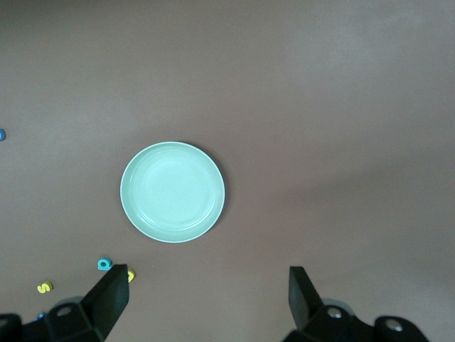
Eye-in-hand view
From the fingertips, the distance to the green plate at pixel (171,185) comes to 396 mm.
